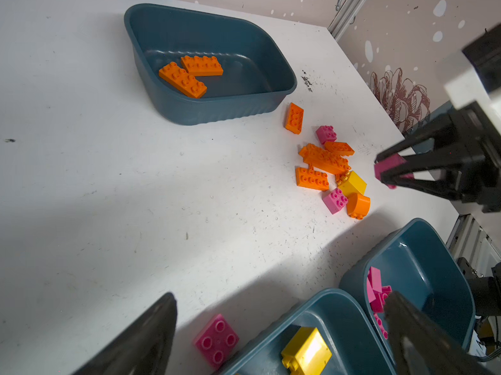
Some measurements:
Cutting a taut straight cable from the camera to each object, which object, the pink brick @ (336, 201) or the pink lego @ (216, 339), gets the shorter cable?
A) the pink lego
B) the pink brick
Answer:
A) the pink lego
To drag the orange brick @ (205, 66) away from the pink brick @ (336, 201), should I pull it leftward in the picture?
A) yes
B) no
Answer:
A) yes
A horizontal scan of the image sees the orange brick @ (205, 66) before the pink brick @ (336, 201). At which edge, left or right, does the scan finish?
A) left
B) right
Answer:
B) right
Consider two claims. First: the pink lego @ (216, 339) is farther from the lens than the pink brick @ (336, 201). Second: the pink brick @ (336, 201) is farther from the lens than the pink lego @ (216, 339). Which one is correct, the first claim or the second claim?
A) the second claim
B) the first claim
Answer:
A) the second claim
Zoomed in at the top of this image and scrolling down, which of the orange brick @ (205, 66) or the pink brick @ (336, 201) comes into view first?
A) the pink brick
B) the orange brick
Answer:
B) the orange brick
